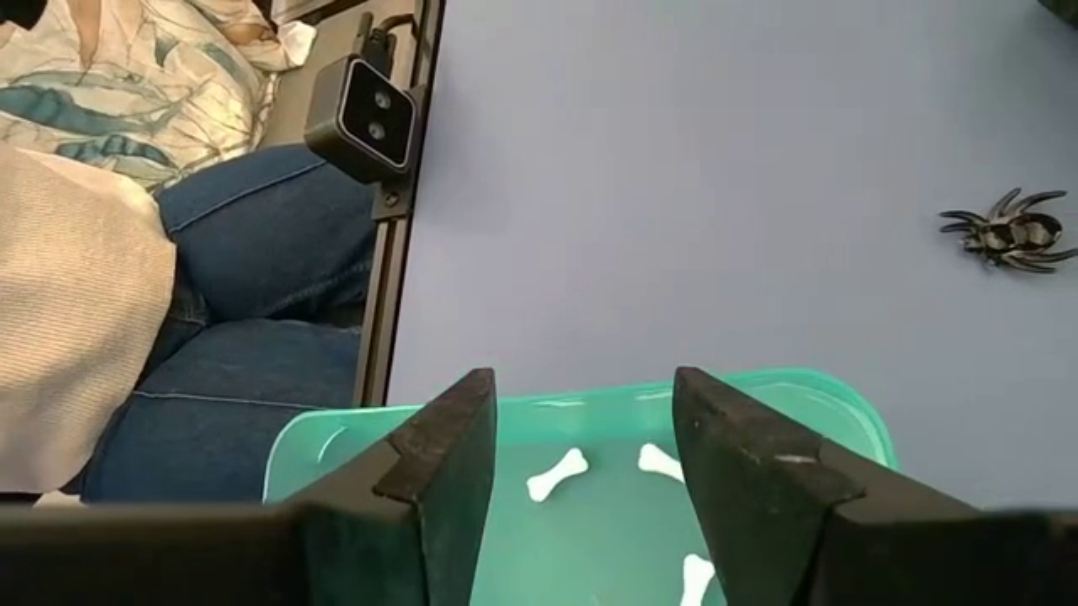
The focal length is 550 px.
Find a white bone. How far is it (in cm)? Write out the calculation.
Pixel: (570, 465)
Edges: (530, 493), (584, 456)
Apparent size = sqrt((584 - 530)^2 + (493 - 456)^2) = 65 px
Physical size: about 2.6 cm
Distance = focal length * physical size / apparent size = 550 * 2.6 / 65 = 22.0 cm
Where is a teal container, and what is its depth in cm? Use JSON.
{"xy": [590, 547], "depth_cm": 19.8}
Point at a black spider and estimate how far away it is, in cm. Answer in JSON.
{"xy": [1013, 238], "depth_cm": 16.4}
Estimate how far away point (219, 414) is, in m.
0.403
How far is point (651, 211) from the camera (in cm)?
22.7
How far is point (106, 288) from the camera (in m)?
0.404
